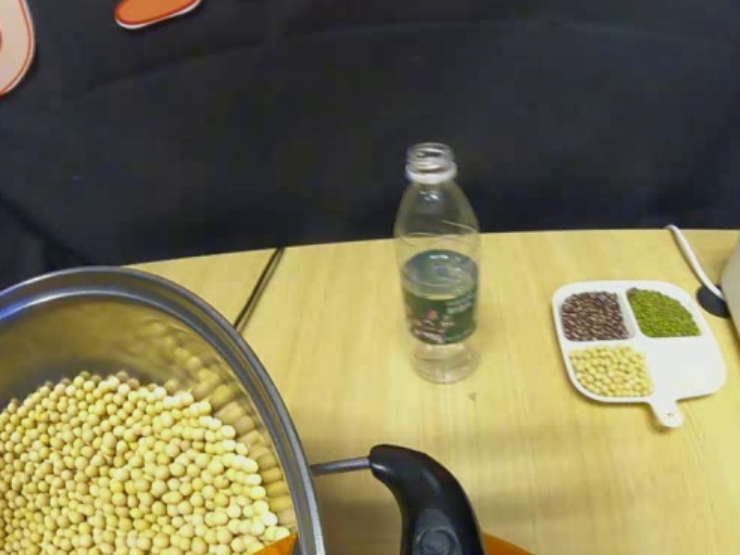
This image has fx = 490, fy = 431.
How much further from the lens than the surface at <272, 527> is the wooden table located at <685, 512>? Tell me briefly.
Close to 10.0 centimetres.
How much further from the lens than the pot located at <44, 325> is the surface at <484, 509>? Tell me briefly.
Close to 9.5 centimetres.
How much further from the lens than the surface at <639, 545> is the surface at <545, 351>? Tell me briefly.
Close to 15.3 centimetres.
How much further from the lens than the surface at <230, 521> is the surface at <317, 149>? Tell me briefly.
Close to 40.9 centimetres.
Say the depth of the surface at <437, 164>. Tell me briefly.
Estimated at 28.0 centimetres.
